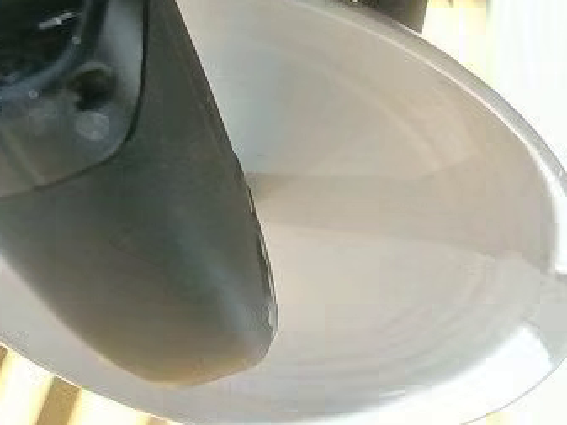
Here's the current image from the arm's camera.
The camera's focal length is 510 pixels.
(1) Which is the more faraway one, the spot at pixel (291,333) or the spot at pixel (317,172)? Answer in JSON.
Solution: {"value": "spot at pixel (291,333)"}
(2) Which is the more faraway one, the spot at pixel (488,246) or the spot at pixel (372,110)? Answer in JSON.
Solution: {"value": "spot at pixel (488,246)"}
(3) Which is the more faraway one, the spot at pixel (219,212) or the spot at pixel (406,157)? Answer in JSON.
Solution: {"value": "spot at pixel (406,157)"}
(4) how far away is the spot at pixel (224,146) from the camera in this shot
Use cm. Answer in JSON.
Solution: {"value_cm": 7.8}
